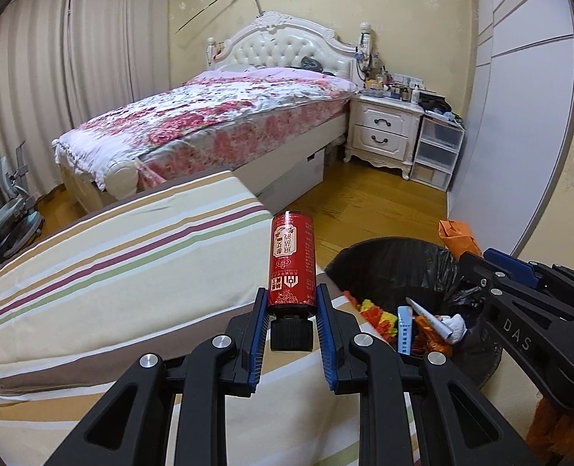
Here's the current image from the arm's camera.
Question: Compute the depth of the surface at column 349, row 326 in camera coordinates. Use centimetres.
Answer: Its depth is about 8.7 cm.

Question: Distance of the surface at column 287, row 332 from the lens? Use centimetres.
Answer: Close to 10.2 cm.

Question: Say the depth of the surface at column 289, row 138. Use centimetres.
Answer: Somewhere near 110.8 cm.

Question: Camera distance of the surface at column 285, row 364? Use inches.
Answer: It's 6.1 in away.

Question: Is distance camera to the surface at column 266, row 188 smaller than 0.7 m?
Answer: No

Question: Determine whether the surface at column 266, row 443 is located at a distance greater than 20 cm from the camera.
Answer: No

